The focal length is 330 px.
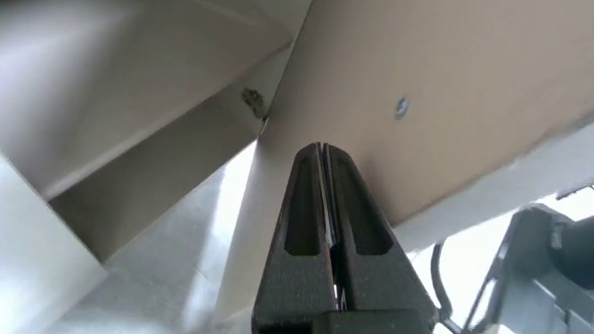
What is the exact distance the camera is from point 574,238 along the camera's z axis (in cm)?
38.7

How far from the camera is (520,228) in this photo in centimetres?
42.4

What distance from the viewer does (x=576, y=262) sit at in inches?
14.91

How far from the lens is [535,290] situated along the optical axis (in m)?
0.39
